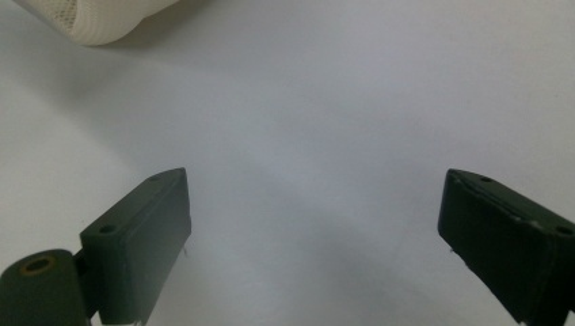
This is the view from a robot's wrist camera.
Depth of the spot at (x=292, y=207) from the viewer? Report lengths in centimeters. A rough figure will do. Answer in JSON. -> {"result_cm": 16}
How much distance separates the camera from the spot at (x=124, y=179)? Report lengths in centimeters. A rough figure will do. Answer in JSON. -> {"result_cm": 17}
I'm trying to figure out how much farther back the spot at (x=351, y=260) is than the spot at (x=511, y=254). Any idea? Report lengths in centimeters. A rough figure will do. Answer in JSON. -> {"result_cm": 8}
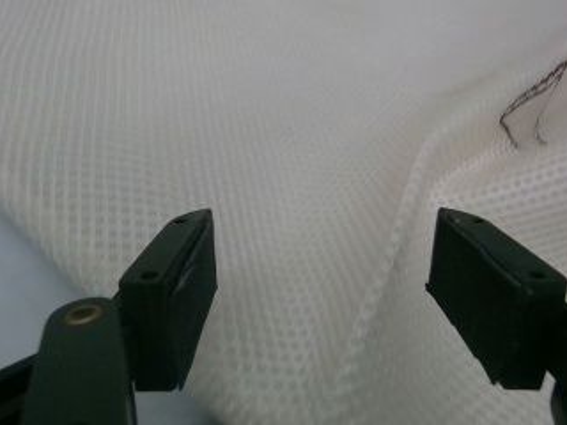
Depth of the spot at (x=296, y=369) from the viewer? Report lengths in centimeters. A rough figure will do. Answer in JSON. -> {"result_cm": 11}
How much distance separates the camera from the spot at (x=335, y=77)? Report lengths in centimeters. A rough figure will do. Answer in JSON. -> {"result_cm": 23}
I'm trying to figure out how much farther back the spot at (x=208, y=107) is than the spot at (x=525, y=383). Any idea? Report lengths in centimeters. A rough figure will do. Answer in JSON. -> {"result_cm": 12}
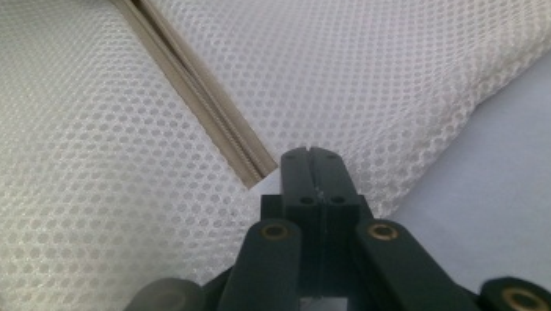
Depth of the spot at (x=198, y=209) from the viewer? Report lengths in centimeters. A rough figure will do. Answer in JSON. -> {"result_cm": 11}
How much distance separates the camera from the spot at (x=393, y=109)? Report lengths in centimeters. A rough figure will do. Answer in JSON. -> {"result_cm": 12}
